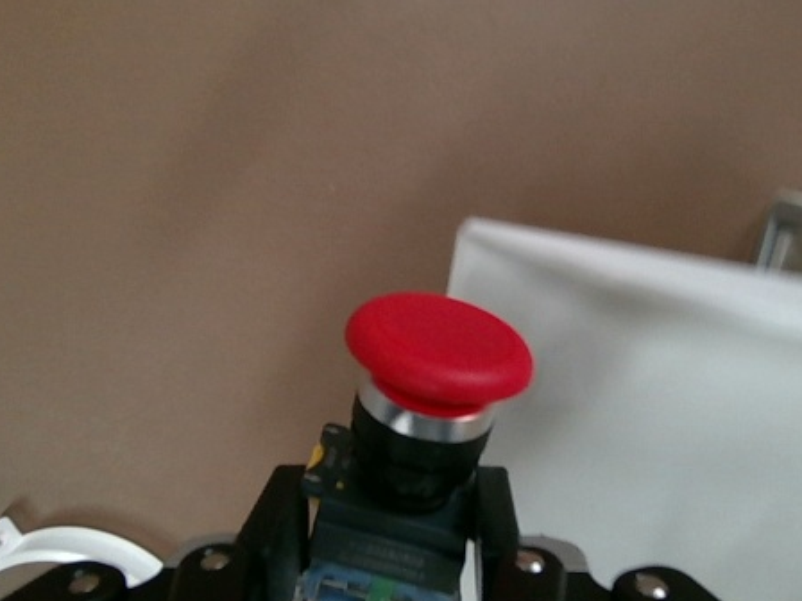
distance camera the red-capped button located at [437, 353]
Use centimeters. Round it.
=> Close to 14 centimeters.
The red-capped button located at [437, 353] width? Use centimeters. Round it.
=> About 4 centimeters across.
